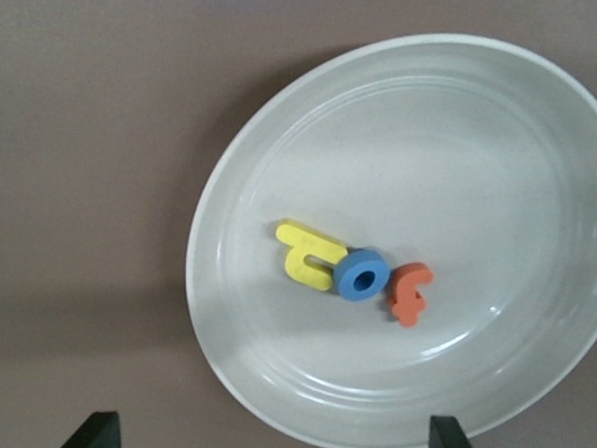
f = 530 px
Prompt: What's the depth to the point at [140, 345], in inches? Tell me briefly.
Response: Estimated at 9.8in.

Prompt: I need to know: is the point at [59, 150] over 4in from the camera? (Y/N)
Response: Y

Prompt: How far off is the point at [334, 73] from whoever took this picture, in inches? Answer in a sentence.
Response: The point at [334, 73] sits about 7.6in away.

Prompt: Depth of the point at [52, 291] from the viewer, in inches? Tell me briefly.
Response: Maybe 9.2in.

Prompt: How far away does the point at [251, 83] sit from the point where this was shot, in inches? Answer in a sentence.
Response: Its depth is about 8.3in.

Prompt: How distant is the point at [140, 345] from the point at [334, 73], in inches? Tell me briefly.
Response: About 6.0in apart.

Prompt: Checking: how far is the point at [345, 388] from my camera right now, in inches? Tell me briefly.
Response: 10.3in, roughly.

